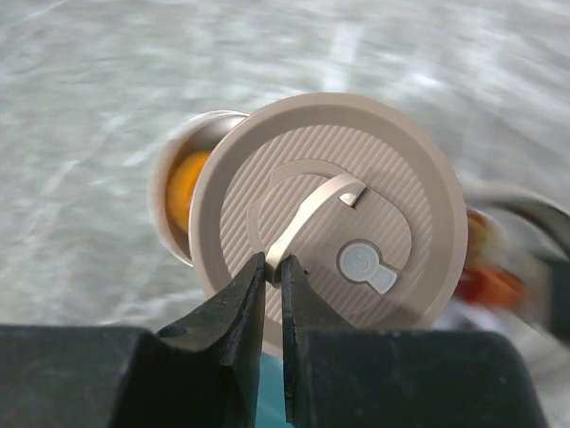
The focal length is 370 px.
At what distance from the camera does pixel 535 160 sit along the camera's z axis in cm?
24.2

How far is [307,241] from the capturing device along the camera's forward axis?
15.2 cm

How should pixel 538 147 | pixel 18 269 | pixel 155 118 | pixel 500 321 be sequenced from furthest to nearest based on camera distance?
pixel 18 269 > pixel 155 118 > pixel 538 147 > pixel 500 321

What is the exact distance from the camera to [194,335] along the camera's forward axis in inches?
2.81

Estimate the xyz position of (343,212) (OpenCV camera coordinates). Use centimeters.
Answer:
(2.3, -0.1, 14.9)

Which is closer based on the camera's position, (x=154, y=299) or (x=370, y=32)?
(x=370, y=32)

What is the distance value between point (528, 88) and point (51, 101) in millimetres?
425

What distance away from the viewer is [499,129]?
0.250 meters

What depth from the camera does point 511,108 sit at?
248 millimetres

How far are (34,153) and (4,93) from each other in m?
0.084

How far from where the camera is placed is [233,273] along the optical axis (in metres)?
0.168

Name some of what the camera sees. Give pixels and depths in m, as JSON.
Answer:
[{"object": "beige lid", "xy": [328, 223], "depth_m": 0.150}]

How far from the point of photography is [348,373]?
0.101 ft

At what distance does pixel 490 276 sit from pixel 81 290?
1.134ft

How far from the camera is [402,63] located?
0.273 m

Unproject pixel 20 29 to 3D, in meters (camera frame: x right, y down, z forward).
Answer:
(-0.285, -0.199, 0.402)

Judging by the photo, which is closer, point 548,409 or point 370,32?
point 548,409

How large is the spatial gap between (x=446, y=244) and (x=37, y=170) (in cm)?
39.9
